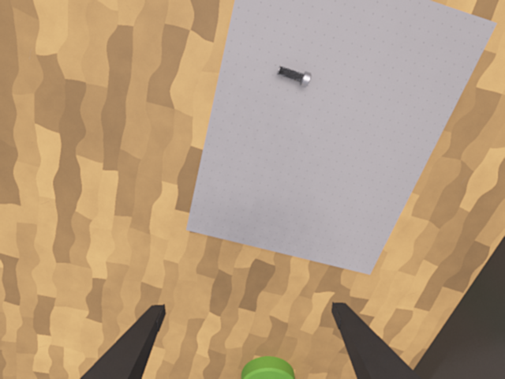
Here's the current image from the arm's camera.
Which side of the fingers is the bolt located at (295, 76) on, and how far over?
5.0 cm to the right.
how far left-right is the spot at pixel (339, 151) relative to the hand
10.9 cm to the right.
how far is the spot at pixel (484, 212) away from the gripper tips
35.4 cm.
